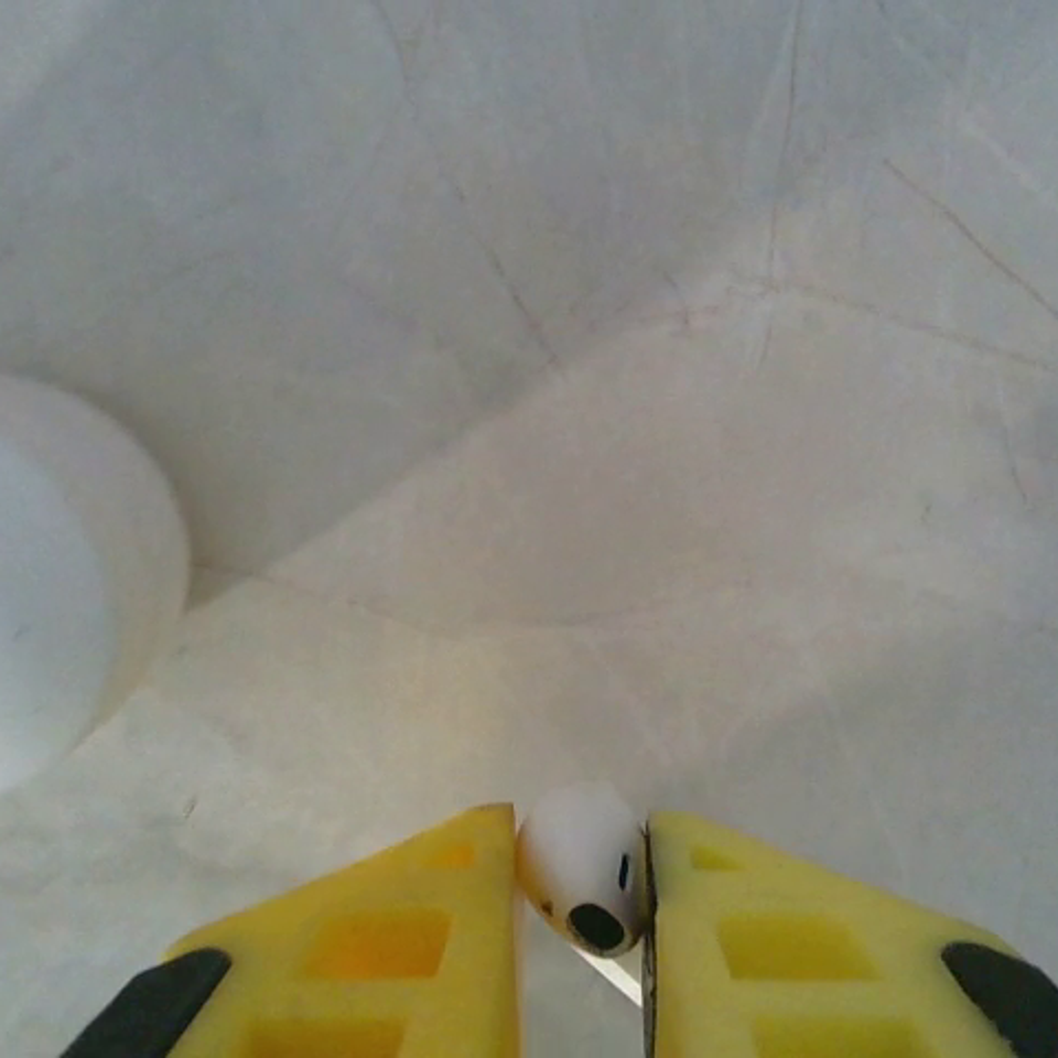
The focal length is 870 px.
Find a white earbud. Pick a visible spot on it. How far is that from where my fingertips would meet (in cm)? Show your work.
Where the fingertips would meet: pixel (583, 858), depth ~ 9.3 cm
White earbud: pixel (580, 867), depth ~ 8.0 cm
Forward = object depth - fingertip depth = 8.0 - 9.3 = -1.3 cm
Right of the fingertips ~ 0.0 cm
Down from the fingertips ~ -0.4 cm
Straight-line distance = sqrt(forward**2 + right**2 + down**2) = sqrt((-1.3)**2 + 0.0**2 + (-0.4)**2) = 1.4 cm
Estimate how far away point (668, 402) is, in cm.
9.6
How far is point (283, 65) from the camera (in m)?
0.086
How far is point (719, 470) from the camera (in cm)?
9.8
